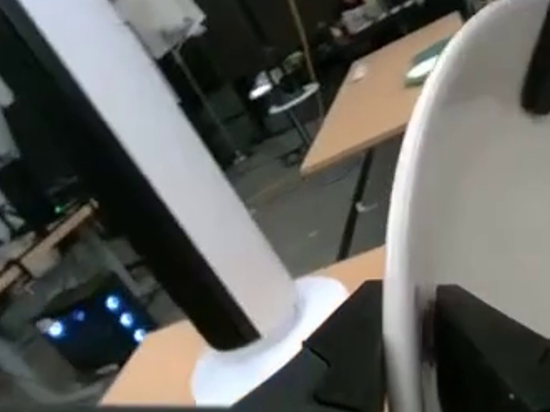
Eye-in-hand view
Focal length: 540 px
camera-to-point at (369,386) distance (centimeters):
6.5
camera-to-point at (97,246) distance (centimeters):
381.8
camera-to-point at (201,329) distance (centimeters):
84.2
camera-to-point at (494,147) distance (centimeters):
13.9
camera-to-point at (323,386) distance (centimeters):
6.3
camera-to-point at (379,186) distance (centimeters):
341.3
